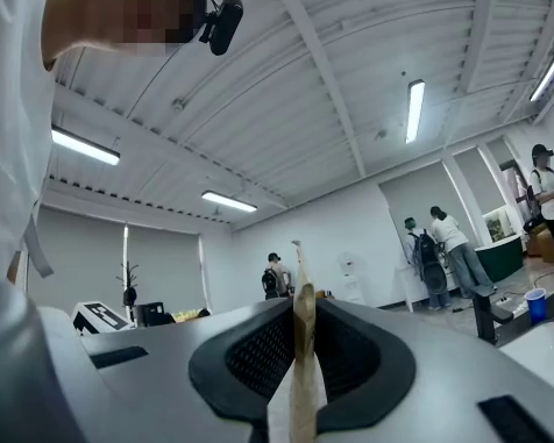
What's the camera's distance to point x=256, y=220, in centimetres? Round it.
Close to 447 centimetres.

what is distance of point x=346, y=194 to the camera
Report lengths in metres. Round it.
Close to 3.47 metres.

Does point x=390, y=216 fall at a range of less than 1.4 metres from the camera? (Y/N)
N

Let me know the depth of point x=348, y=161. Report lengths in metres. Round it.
I'd estimate 2.88 metres.

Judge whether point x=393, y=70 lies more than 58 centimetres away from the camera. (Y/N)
Y

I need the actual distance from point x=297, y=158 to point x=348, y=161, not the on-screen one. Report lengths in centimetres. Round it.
Somewhere around 100 centimetres.

